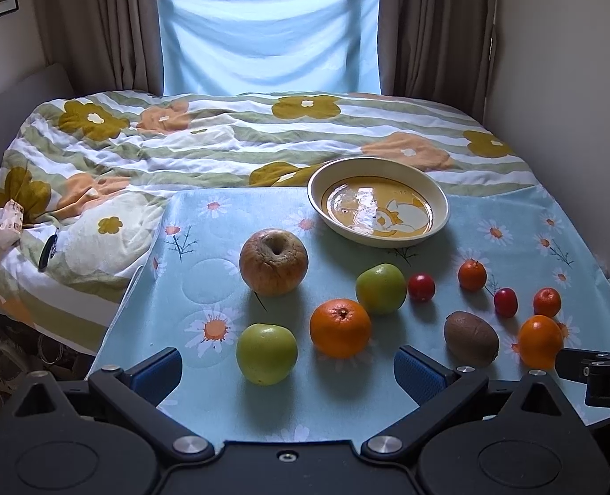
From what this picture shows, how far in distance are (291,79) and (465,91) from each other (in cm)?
91.1

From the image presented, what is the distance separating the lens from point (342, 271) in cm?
39.3

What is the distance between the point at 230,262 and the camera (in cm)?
40.3

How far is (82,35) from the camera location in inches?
43.59

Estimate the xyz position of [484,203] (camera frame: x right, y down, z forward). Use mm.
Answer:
(308, -81, 504)

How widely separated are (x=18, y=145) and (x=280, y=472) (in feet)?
4.374

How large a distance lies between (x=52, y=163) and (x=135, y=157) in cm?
32.0

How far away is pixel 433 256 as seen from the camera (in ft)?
1.346

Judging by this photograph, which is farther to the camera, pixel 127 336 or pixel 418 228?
pixel 418 228

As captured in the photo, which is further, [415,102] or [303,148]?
[415,102]

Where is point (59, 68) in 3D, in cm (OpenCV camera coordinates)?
(-123.5, -97.3, 115.3)

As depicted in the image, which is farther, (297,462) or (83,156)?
(83,156)

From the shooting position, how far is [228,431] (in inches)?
9.93

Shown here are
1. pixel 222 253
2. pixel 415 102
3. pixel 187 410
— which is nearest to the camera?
pixel 187 410

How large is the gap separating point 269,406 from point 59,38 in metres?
1.929

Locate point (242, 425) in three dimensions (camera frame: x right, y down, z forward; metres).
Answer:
(-0.055, 0.157, 0.257)

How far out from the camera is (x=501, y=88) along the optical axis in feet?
4.029

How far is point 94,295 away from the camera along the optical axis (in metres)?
0.646

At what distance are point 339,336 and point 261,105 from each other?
1.164 meters

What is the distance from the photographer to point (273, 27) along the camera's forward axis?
1399 millimetres

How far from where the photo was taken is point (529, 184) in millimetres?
826

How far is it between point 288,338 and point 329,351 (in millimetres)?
43

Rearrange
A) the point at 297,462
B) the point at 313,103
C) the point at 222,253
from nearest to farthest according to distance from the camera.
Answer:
the point at 297,462, the point at 222,253, the point at 313,103
